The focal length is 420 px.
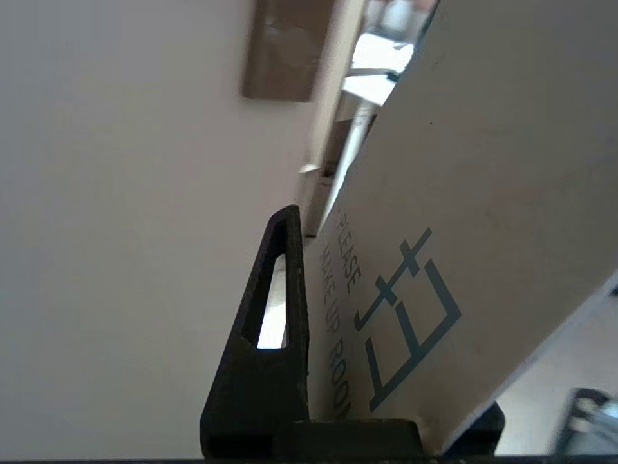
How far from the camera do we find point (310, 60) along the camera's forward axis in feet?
1.30

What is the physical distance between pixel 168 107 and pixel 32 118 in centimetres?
10.5

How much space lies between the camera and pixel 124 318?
0.47 m

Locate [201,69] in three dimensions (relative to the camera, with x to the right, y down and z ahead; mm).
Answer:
(-94, -140, 359)

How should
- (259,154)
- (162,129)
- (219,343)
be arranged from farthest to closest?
(219,343) → (259,154) → (162,129)

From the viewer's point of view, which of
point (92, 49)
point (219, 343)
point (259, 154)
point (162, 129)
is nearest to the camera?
point (92, 49)

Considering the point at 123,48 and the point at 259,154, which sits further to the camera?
the point at 259,154

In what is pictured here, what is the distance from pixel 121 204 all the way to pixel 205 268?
5.45 inches

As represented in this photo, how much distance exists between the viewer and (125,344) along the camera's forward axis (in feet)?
1.60

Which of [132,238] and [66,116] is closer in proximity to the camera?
[66,116]

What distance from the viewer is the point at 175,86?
0.35 metres

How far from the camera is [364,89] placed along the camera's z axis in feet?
3.86

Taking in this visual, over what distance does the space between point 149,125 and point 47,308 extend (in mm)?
213

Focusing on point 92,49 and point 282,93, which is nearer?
point 92,49

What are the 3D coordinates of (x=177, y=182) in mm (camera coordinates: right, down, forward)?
(-130, -49, 408)

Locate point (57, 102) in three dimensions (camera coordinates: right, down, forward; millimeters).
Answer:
(-192, -99, 309)

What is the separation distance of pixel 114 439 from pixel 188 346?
18.5 centimetres

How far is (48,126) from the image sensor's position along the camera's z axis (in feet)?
1.03

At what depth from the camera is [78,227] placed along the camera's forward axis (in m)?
0.37

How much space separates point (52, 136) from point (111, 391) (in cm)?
34.8

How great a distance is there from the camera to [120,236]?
0.41 metres

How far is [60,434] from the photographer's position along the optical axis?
0.51 metres

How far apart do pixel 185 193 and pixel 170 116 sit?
0.08 meters
